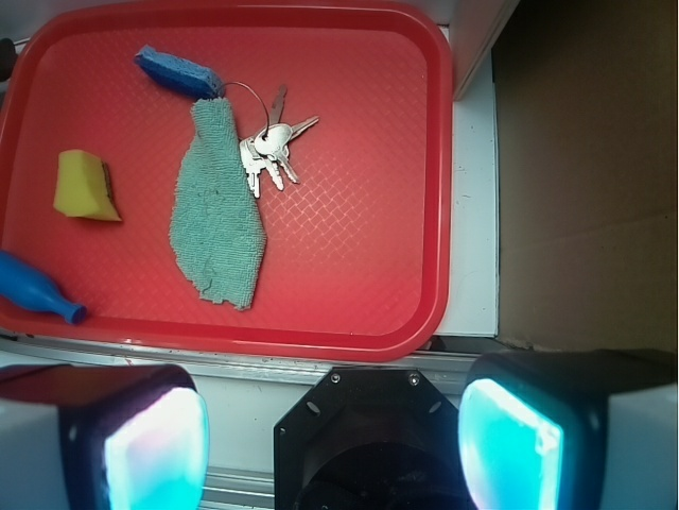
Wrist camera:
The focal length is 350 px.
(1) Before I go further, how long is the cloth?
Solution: 14.5 cm.
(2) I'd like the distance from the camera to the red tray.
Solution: 29.3 cm.
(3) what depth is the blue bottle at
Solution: 27.4 cm.
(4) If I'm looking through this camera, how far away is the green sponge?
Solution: 27.2 cm.
